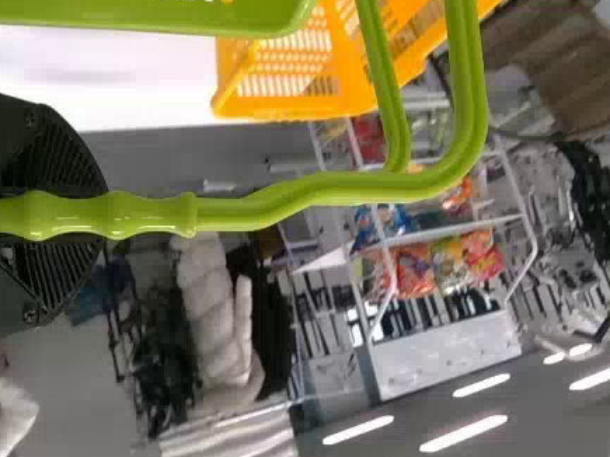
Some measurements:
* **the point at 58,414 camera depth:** 4584 mm
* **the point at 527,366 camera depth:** 9484 mm
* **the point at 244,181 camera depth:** 3799 mm
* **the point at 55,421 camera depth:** 4564 mm
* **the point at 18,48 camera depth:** 815 mm
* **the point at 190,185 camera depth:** 3601 mm
